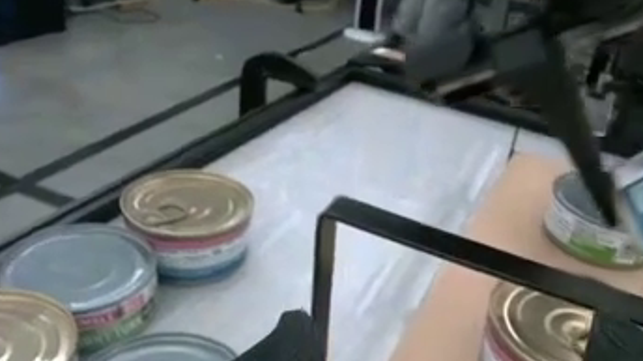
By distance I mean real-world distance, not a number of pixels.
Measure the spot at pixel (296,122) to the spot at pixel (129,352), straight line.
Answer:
42.9 centimeters
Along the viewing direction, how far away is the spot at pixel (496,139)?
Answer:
73.4 centimeters
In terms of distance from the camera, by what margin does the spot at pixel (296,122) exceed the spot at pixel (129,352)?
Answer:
39.2 centimeters
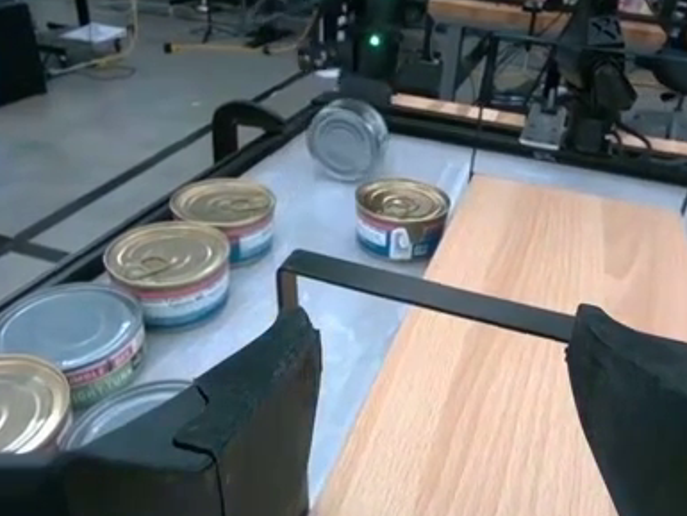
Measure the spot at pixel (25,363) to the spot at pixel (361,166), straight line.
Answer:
41.7 centimeters
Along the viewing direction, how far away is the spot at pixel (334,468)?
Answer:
27.8 centimeters
